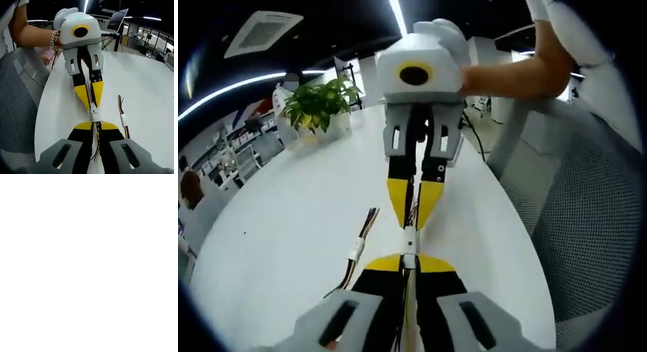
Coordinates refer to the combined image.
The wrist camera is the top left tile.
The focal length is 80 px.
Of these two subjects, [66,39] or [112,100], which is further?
[112,100]

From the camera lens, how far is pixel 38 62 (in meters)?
0.263

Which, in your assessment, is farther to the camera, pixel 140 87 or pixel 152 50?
pixel 152 50

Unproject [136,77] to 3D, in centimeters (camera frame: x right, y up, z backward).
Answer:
(22.4, 4.4, -29.7)

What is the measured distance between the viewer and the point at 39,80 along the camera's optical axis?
0.256 meters

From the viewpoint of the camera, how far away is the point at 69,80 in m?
0.273

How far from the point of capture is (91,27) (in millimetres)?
95

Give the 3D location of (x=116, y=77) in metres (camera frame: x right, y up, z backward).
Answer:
(0.118, 0.037, -0.289)

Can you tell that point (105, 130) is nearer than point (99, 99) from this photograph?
Yes

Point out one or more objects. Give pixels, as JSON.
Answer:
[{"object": "spare joined cable", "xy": [123, 119]}]

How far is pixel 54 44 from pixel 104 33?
0.425m

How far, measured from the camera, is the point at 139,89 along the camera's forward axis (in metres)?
0.243

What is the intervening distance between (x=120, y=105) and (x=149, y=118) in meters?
0.106

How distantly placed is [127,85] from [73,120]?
21.8 centimetres

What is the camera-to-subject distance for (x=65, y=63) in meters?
0.147

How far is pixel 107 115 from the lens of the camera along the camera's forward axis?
0.177 m

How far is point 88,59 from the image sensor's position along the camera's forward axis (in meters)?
0.159

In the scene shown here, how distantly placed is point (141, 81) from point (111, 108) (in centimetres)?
21.5
